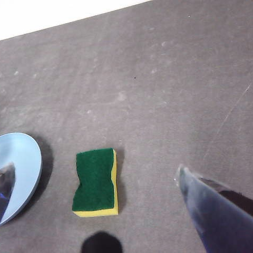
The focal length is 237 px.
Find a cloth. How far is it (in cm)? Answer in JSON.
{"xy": [96, 182], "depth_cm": 36.7}
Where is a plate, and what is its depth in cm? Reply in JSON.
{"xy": [23, 150], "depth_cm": 49.8}
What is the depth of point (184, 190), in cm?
11.4
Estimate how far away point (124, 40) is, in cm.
59.8
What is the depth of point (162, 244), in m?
0.32
